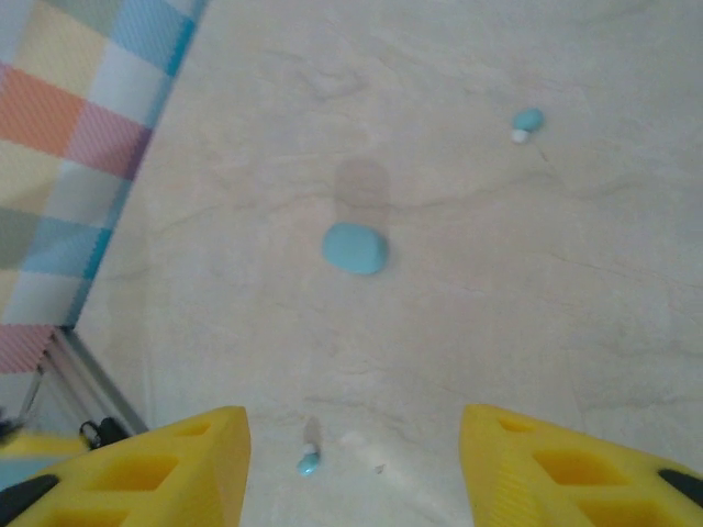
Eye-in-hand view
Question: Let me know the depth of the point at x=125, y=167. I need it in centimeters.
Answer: ~66.7 cm

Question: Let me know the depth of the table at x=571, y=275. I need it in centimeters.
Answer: ~30.4 cm

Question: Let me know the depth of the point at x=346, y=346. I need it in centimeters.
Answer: ~39.4 cm

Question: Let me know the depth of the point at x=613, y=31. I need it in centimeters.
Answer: ~31.2 cm

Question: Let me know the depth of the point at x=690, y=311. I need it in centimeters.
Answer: ~26.6 cm

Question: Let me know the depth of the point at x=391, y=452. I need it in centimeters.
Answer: ~35.6 cm

